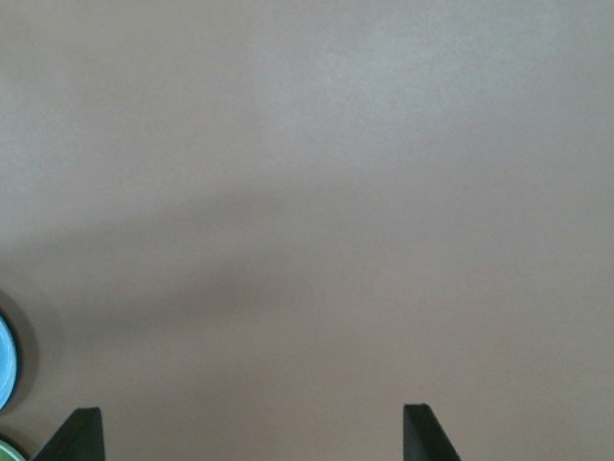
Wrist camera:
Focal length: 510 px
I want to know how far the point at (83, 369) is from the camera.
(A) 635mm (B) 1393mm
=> (A) 635mm
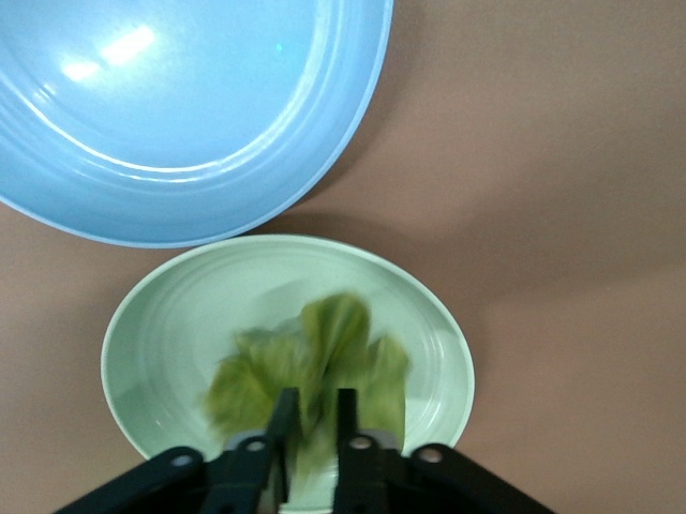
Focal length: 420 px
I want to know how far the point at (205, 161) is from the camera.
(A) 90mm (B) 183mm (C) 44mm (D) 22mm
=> (B) 183mm
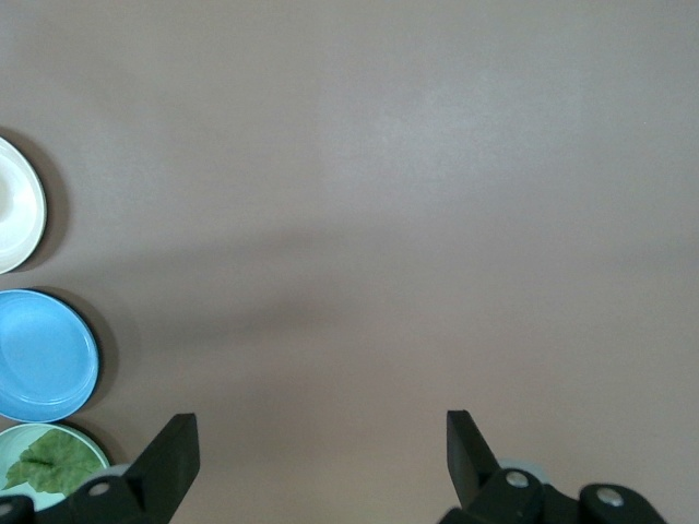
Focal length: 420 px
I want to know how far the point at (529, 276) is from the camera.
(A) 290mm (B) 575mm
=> (B) 575mm
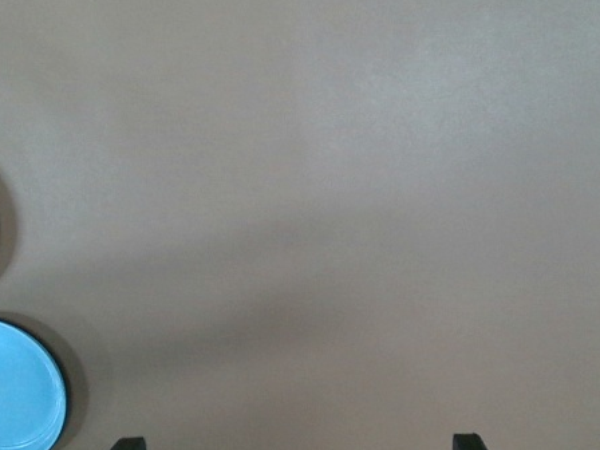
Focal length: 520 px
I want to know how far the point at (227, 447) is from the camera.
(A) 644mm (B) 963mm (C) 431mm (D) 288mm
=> (A) 644mm
